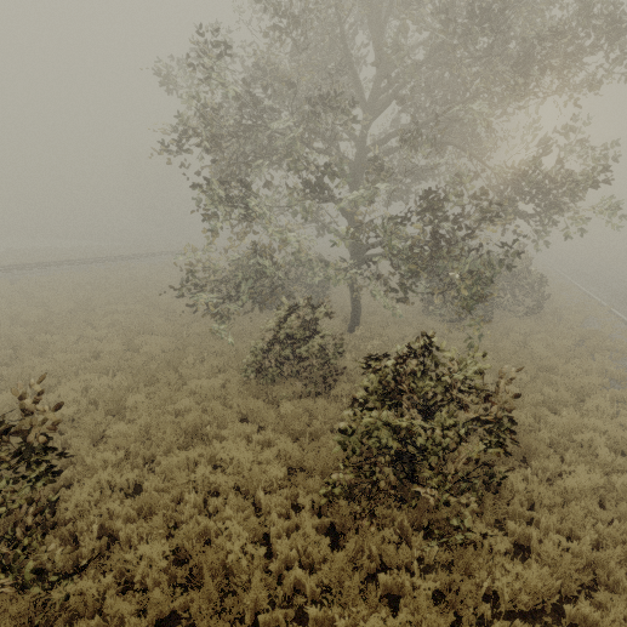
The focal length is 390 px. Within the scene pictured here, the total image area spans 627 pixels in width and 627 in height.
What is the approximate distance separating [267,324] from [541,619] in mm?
8512

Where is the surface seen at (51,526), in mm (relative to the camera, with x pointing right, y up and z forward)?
(-3848, -3176, 5809)

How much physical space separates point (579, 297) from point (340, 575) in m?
27.1

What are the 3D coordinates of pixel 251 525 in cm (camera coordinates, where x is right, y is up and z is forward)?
(-96, -335, 594)

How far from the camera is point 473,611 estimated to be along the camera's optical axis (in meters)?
4.87

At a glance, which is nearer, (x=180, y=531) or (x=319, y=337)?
(x=180, y=531)

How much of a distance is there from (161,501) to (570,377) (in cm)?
1207

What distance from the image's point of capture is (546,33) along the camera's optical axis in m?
9.85

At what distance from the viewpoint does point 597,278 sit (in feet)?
108

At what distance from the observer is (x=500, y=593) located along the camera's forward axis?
4.83m

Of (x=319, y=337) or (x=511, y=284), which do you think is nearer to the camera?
(x=319, y=337)

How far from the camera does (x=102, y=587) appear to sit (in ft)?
16.1

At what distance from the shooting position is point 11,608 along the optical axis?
443 cm

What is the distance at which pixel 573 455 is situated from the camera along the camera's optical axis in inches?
302

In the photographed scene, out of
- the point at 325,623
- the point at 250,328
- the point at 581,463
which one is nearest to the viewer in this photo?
the point at 325,623

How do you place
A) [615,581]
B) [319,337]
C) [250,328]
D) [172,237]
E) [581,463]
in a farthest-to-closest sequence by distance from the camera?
[172,237], [250,328], [319,337], [581,463], [615,581]

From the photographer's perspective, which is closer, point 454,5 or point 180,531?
point 180,531

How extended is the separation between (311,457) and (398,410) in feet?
8.66

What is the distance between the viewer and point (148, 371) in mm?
11378

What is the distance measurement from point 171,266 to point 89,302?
42.5 feet

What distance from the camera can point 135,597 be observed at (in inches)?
206
